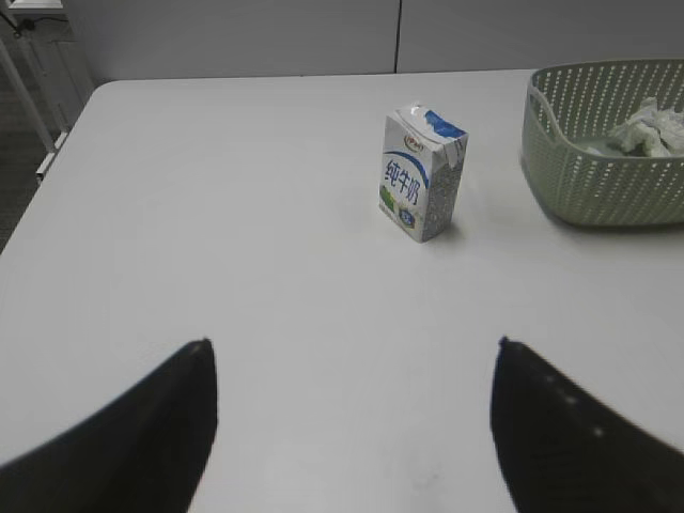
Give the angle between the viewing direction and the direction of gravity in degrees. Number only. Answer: 44
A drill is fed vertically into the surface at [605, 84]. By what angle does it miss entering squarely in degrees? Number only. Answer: 89
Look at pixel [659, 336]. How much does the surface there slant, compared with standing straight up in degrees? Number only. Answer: 90
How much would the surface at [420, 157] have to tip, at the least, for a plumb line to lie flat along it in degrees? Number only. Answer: 4
